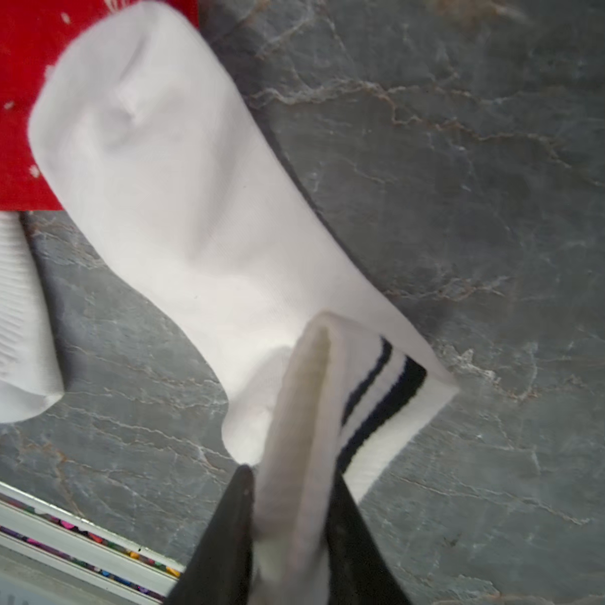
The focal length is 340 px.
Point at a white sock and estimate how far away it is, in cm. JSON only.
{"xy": [165, 175], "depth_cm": 11.5}
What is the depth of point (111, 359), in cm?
16.4
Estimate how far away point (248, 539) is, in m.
0.067
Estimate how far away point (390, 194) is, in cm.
12.6
